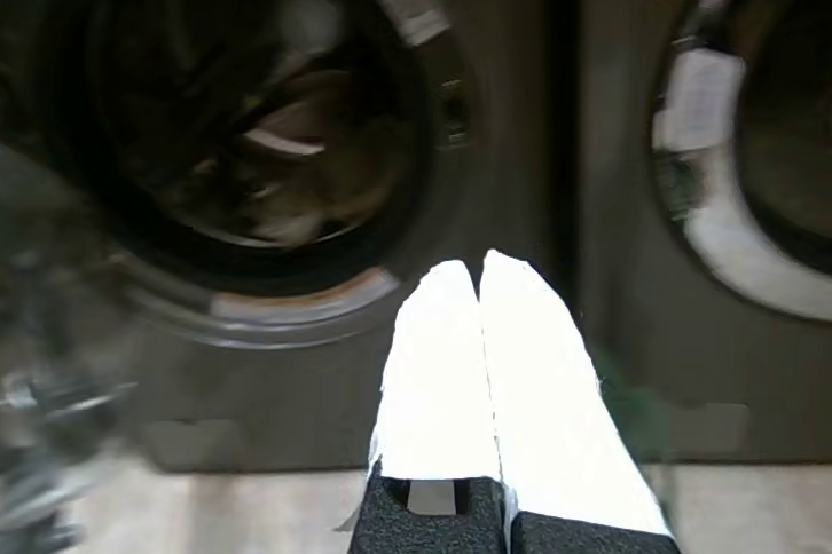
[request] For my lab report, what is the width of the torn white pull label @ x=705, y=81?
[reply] 0.06 m
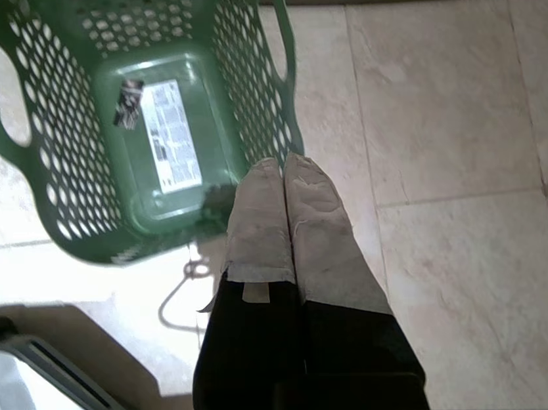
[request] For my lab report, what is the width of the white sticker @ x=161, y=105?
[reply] 0.07 m
